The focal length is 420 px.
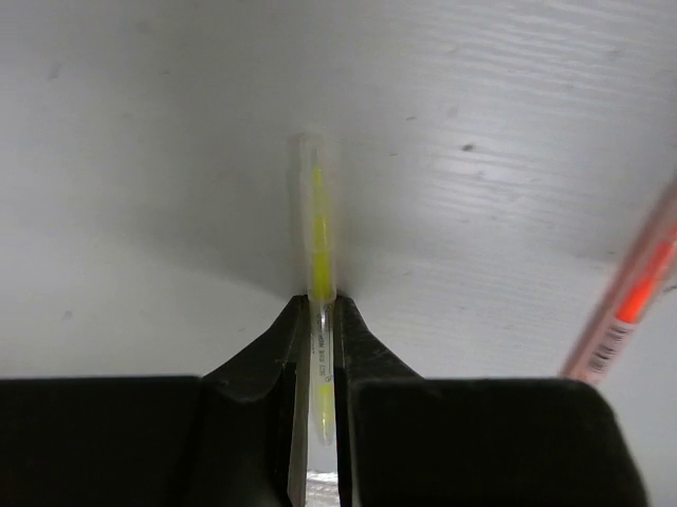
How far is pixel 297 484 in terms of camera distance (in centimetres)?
8.6

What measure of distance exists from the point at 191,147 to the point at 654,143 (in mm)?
125

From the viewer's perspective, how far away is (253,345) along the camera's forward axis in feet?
0.317

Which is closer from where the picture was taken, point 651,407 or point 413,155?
point 413,155

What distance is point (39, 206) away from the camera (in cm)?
13.6

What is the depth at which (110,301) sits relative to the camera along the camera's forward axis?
16.3 centimetres

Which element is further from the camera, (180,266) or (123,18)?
(180,266)

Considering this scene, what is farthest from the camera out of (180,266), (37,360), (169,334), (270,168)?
(37,360)

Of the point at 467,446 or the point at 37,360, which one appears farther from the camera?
the point at 37,360

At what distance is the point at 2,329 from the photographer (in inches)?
7.09

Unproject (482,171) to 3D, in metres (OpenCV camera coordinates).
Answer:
(0.040, -0.025, 0.116)

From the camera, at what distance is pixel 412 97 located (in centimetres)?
10.5

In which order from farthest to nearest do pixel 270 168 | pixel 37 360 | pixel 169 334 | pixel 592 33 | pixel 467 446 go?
1. pixel 37 360
2. pixel 169 334
3. pixel 270 168
4. pixel 592 33
5. pixel 467 446

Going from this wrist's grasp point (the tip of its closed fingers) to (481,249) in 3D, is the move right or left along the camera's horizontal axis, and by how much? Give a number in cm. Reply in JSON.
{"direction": "right", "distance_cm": 5.1}

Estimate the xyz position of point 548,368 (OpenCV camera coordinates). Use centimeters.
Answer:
(8.3, 4.4, 16.5)

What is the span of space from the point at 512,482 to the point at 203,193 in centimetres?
11.9

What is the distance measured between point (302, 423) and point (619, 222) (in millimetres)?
108

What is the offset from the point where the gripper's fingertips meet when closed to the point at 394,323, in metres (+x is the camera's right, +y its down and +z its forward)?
(0.026, 0.008, 0.007)

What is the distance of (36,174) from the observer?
0.423 feet

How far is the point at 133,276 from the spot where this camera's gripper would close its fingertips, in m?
0.072

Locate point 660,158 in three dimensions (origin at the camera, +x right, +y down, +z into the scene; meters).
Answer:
(0.085, -0.027, 0.110)

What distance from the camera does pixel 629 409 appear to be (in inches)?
7.03

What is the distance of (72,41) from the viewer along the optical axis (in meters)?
0.103

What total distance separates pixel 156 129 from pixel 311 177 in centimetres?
4.6

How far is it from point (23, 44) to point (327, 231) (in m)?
0.094

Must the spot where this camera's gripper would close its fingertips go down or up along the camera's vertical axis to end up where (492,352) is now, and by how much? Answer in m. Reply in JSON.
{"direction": "down", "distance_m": 0.020}
